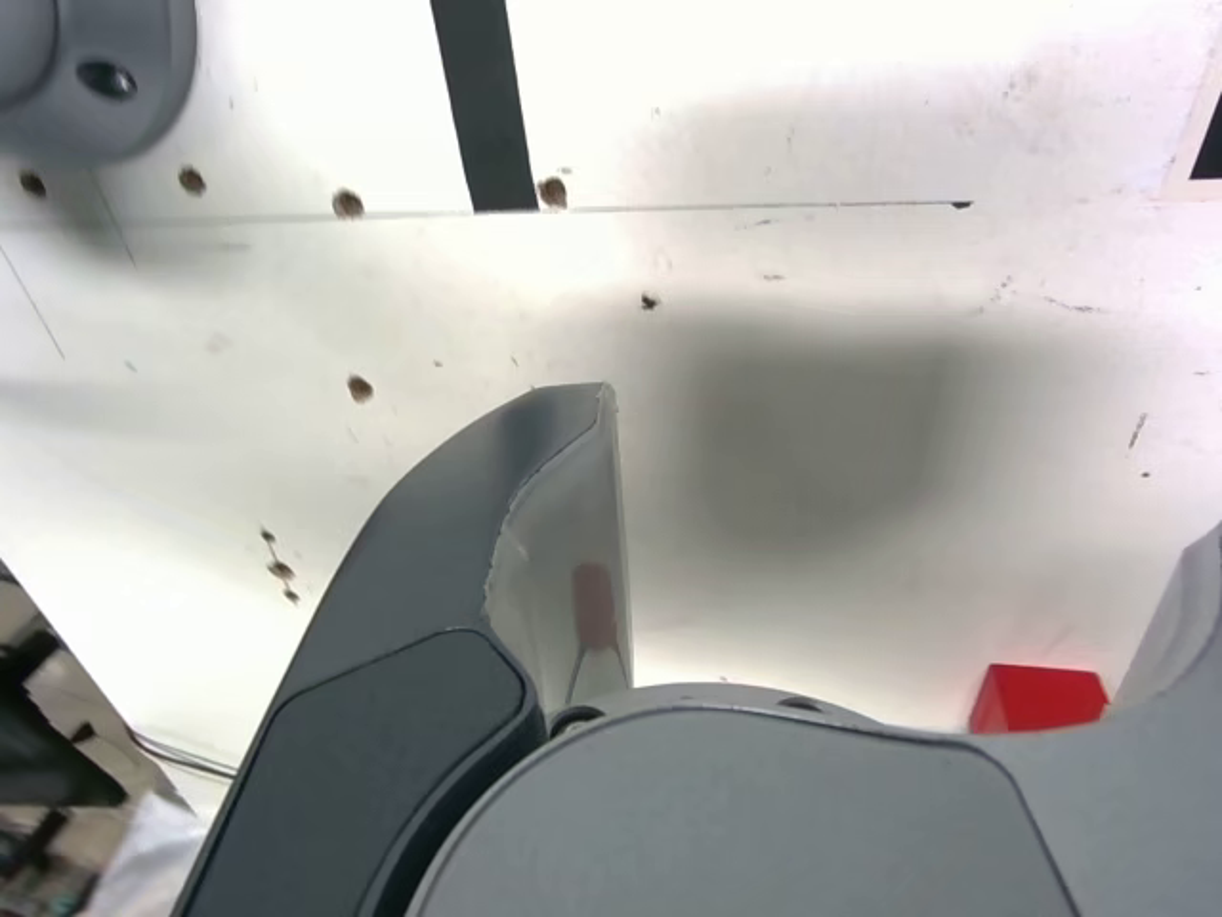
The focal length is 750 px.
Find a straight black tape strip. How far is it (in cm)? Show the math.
Position in the image: (485, 106)
Edges: (452, 111), (520, 100)
Size in pixels = sqrt((520 - 452)^2 + (111 - 100)^2) = 69 px
Physical size ≈ 1.9 cm
Depth = focal length * physical size / size in pixels = 750 * 1.9 / 69 = 20.7 cm
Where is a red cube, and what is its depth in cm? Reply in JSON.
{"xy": [1041, 696], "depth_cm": 28.0}
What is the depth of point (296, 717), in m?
0.07
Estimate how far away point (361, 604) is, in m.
0.08
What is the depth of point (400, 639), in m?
0.08
